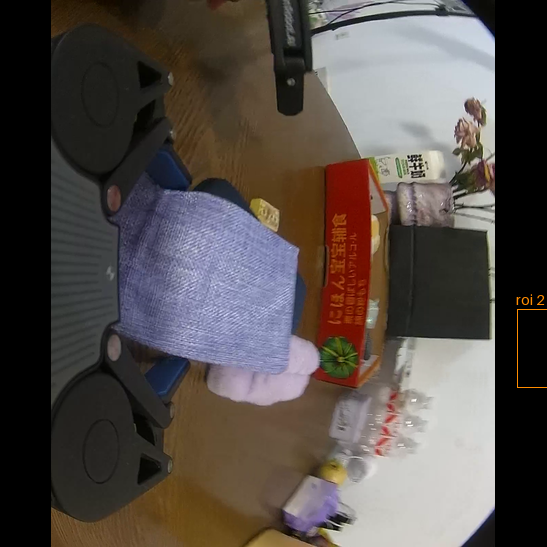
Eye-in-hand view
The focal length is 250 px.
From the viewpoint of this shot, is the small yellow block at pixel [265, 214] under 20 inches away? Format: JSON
{"estimate": true}
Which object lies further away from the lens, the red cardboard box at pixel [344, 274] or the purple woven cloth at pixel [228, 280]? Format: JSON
{"estimate": "red cardboard box"}
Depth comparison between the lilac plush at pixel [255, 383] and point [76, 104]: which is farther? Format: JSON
{"estimate": "lilac plush at pixel [255, 383]"}
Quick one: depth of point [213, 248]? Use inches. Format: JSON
{"estimate_in": 5.3}
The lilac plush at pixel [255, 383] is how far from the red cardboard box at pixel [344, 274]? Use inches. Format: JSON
{"estimate_in": 8.8}
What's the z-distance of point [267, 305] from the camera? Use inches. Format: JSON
{"estimate_in": 6.5}
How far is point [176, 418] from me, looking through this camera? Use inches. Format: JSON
{"estimate_in": 6.3}
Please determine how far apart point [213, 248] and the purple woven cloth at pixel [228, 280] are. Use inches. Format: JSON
{"estimate_in": 0.8}
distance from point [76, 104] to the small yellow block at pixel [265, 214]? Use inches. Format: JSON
{"estimate_in": 7.5}
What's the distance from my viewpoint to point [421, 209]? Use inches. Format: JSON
{"estimate_in": 19.1}
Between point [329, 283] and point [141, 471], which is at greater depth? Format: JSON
{"estimate": "point [329, 283]"}
